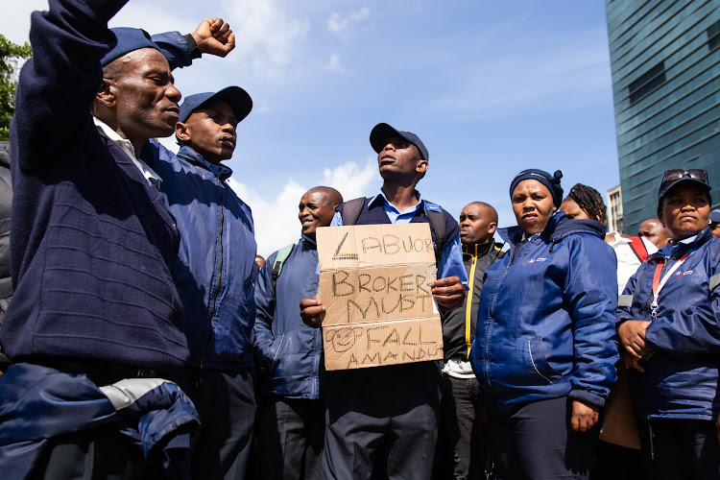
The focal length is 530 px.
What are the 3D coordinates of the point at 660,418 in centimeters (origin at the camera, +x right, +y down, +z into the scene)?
(180, 106, 318)

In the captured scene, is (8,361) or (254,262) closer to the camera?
(8,361)

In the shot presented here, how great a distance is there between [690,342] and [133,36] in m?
3.37

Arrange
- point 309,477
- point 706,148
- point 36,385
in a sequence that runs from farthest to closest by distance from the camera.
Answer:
point 706,148 > point 309,477 > point 36,385

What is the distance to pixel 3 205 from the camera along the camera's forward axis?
247 centimetres

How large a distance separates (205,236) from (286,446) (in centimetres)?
170

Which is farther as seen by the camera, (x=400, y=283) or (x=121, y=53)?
(x=400, y=283)

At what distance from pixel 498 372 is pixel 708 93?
80033 mm

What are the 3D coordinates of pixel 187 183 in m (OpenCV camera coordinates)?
(-1.00, -0.33, 3.10)

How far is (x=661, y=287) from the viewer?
3488 mm

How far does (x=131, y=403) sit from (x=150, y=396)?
0.07m

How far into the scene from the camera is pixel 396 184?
12.8ft

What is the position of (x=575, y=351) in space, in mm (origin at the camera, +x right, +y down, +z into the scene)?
(1239, 643, 3062)

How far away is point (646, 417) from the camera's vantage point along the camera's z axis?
3273 millimetres

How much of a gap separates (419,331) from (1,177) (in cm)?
229

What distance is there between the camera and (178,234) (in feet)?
7.54

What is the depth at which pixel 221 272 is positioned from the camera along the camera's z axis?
2.93 metres

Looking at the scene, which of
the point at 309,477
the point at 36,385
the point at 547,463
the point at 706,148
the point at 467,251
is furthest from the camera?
the point at 706,148

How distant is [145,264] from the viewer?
6.29ft

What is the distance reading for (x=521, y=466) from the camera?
3027 millimetres

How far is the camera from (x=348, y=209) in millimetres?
3789

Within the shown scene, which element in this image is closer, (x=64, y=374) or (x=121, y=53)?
(x=64, y=374)

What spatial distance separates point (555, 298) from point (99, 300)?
8.18 ft
